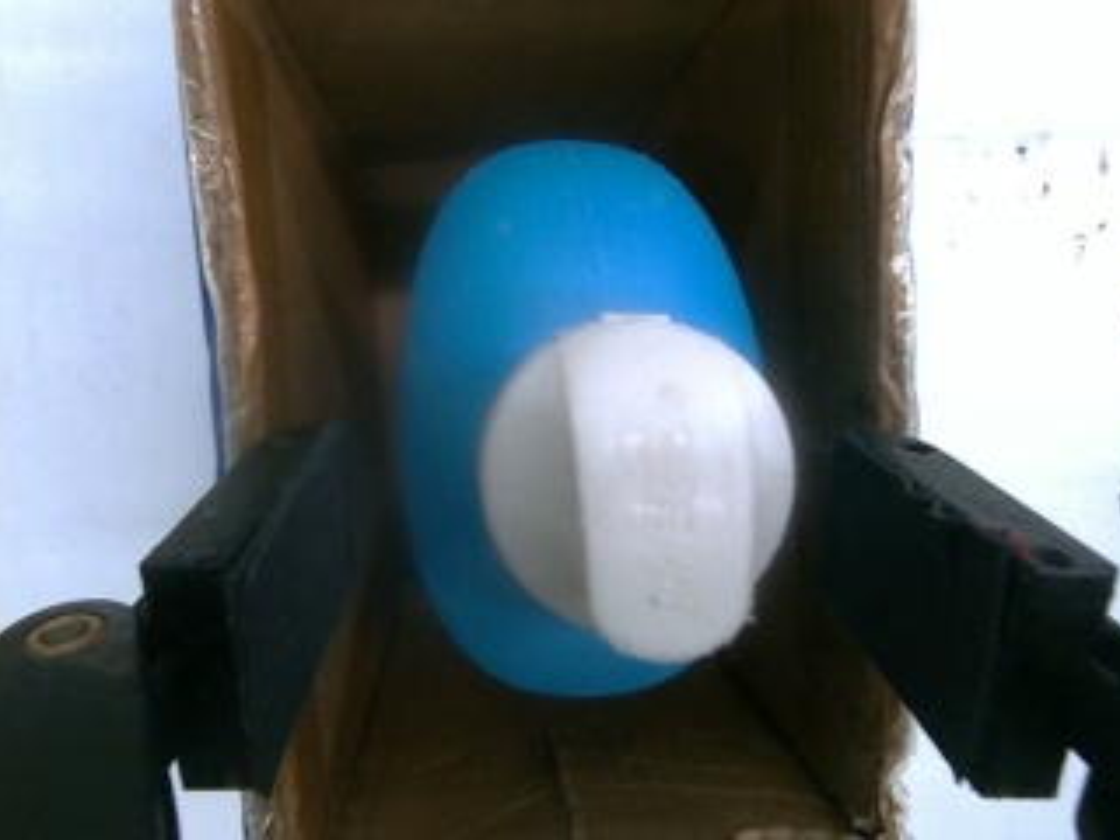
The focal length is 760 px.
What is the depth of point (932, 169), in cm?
27.4
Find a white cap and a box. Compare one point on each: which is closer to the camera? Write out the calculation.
White cap: at (638, 456), depth ≈ 7.1 cm
Box: at (355, 96), depth ≈ 18.8 cm
Comparison: 7.1 < 18.8
Closer to the camera: white cap
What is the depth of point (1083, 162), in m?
0.28
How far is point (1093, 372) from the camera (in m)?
0.28
